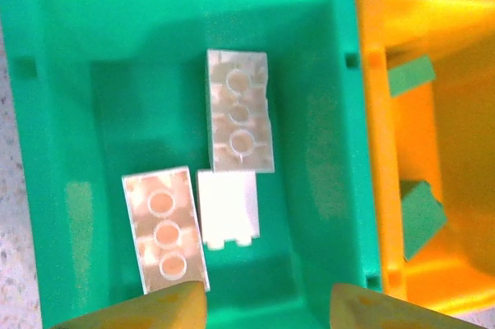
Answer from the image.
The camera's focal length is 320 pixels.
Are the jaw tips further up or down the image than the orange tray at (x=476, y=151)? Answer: down
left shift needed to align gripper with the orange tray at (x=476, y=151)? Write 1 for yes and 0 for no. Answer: 0
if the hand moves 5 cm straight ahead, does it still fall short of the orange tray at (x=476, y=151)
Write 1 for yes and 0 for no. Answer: 1
